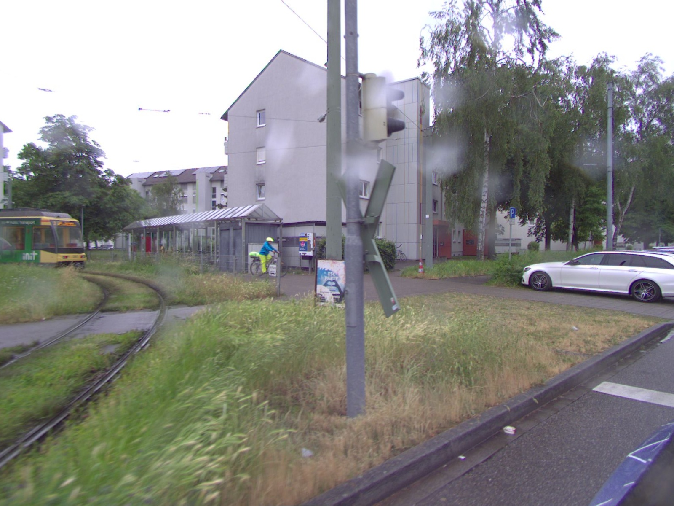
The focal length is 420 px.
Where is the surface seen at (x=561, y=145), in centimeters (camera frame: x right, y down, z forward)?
(1450, -673, 2830)

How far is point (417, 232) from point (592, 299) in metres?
18.4

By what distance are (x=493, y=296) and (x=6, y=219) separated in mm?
24483

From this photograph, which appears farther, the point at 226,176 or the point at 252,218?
the point at 226,176

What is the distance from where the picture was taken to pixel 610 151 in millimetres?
27498

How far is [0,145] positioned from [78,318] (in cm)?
4917

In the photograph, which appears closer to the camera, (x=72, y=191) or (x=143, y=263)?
(x=143, y=263)

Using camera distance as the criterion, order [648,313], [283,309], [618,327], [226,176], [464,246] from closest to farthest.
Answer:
[283,309] < [618,327] < [648,313] < [226,176] < [464,246]

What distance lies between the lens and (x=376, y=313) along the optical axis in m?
7.17

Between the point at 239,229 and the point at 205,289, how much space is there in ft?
29.4

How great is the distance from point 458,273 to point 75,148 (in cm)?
3570

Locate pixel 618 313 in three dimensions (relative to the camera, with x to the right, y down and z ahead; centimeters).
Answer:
(623, 130, 982)

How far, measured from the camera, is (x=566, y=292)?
1424cm

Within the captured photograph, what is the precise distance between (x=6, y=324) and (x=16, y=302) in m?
1.13

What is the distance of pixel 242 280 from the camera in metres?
13.2

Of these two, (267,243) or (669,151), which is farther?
(669,151)

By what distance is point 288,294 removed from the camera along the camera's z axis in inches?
337

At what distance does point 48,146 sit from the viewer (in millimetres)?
34299

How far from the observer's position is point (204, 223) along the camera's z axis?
1048 inches

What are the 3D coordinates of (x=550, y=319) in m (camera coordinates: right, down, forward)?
(4.32, 1.30, 8.88)

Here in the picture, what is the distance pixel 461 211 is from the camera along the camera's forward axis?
69.0 feet

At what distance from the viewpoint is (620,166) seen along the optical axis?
90.4 ft

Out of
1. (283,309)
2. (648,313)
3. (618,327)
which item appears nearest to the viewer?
(283,309)
